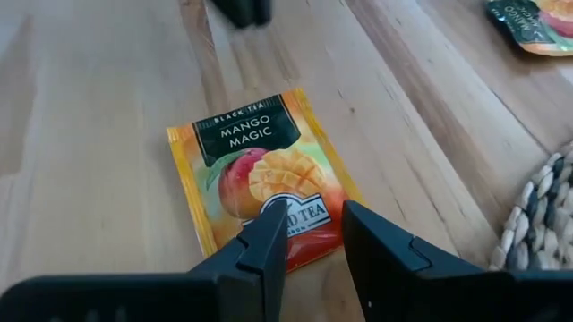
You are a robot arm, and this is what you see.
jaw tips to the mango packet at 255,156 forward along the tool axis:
0.021 metres
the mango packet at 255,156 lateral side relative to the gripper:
Left
